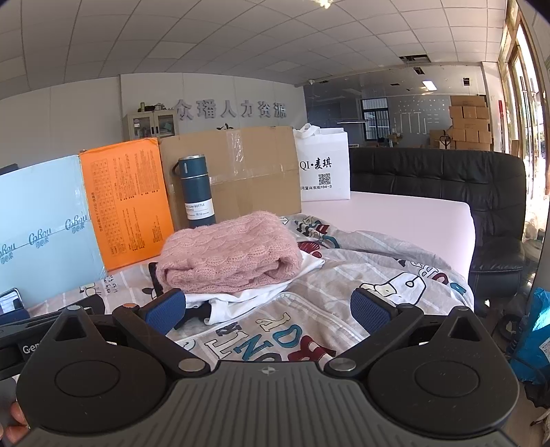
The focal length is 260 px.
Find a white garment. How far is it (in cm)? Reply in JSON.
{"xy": [261, 296], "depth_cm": 35.1}
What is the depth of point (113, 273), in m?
0.518
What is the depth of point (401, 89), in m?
5.231
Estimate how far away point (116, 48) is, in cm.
227.7
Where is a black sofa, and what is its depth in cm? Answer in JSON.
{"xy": [447, 193], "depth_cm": 137.3}
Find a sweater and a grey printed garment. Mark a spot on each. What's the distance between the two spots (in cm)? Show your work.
Sweater: at (230, 258), depth ≈ 31.5 cm
Grey printed garment: at (344, 303), depth ≈ 29.6 cm
Difference in the image plane ≈ 15.0 cm
Depth difference = 31.5 - 29.6 = 1.9 cm
Distance = √(difference in the image plane² + depth difference²) = √(15.0² + 1.9²) = 15.1 cm
